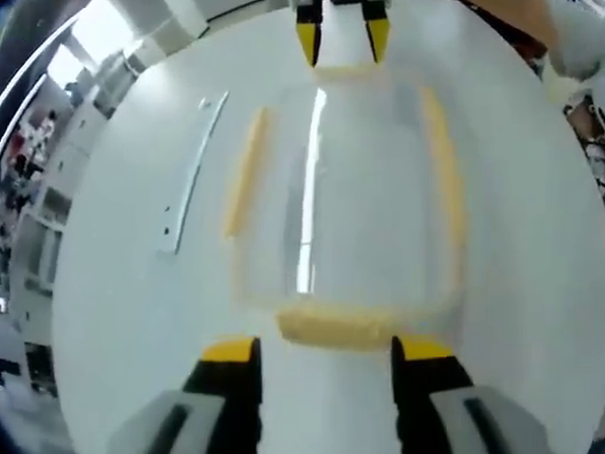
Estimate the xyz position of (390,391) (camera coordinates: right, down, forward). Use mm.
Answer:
(69, 136, 156)

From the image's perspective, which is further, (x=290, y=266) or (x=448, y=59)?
(x=448, y=59)

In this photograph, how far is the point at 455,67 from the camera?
25.5 centimetres

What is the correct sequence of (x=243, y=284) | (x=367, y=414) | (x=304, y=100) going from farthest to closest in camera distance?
(x=304, y=100), (x=243, y=284), (x=367, y=414)

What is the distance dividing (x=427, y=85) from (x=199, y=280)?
377mm

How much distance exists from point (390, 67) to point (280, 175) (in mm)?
238

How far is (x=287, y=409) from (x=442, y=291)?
0.572 feet

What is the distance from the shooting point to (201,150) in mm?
325

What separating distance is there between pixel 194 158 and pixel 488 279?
15.38 inches

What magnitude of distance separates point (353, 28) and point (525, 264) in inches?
19.69

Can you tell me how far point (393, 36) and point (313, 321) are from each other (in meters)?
0.477

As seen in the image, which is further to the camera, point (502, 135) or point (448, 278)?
point (502, 135)

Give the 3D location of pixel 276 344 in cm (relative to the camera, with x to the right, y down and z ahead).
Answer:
(-2.5, 10.5, 19.9)

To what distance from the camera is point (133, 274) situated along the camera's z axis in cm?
28.7

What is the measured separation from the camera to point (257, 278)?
0.228 metres

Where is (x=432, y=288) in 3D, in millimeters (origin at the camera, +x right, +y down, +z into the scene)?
(108, 52, 177)

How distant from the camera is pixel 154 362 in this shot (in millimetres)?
229

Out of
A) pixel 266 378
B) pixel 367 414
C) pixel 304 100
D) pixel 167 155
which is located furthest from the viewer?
pixel 167 155

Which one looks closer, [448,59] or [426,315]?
[426,315]

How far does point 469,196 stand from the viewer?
0.630 feet

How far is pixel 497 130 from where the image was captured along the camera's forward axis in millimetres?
203

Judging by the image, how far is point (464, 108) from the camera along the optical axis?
226 millimetres

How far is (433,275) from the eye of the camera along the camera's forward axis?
18.0 centimetres
